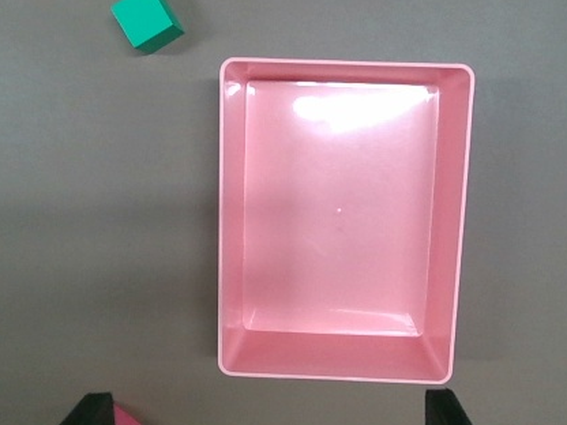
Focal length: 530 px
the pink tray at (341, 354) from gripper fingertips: 449mm.
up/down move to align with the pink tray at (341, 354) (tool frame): 157mm down.
